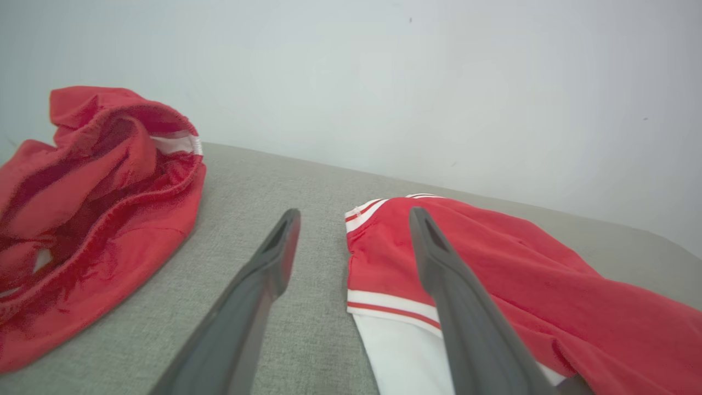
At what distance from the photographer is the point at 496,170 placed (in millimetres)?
628

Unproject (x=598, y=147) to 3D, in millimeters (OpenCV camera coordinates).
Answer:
(567, -145, 592)

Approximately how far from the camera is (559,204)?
666 mm

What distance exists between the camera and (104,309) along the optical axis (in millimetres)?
167

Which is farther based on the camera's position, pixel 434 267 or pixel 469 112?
pixel 469 112

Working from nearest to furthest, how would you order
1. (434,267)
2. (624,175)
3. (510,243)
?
(434,267) → (510,243) → (624,175)

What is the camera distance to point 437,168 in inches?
24.74

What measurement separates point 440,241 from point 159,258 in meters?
0.216

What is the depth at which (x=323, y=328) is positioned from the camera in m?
0.194

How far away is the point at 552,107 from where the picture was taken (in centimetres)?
55.3

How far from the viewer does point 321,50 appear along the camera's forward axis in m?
0.510

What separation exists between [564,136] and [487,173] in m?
0.178

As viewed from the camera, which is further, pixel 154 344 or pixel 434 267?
pixel 154 344

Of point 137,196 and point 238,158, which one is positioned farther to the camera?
point 238,158

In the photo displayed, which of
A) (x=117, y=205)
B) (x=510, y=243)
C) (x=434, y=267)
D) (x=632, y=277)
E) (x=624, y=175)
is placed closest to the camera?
(x=434, y=267)

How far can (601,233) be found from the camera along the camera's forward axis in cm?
43.7

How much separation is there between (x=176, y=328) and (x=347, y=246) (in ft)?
0.477

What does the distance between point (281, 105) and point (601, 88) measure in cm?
67.3

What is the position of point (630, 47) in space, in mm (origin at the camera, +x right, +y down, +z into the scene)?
(553, -325, 492)

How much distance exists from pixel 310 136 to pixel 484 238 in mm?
449

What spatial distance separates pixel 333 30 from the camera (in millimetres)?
494

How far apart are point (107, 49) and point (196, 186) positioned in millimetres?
526

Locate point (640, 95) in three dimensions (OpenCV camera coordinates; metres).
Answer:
(0.616, -0.247, 0.534)
